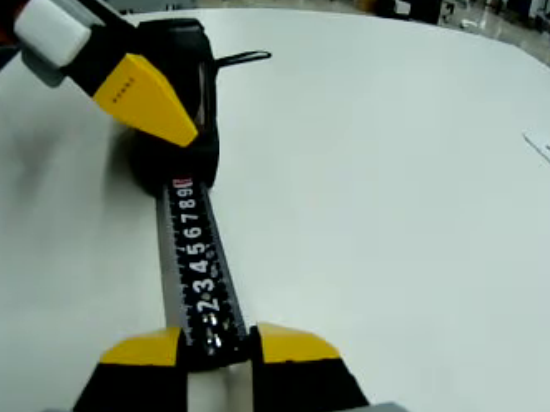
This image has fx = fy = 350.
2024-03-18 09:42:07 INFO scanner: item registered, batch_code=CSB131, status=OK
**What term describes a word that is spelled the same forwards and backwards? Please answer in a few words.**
A palindrome

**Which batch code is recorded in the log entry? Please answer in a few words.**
The code is CSB131.

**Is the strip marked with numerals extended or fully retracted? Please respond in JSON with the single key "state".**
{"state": "extended"}

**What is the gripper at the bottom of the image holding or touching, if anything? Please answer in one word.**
Tape

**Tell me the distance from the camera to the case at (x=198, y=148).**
177 millimeters

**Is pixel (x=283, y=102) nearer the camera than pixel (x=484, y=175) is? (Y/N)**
N

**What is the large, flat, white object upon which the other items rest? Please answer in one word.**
Table

